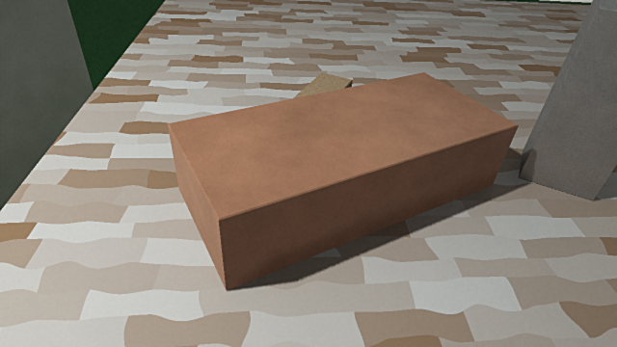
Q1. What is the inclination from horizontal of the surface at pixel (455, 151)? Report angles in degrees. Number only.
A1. 90

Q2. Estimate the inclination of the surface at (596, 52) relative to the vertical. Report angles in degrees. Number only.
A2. 0

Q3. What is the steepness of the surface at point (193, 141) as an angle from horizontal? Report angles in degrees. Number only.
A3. 0

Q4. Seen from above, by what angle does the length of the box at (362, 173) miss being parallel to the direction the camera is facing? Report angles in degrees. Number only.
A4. 58

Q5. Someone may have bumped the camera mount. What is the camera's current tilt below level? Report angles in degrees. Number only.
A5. 37

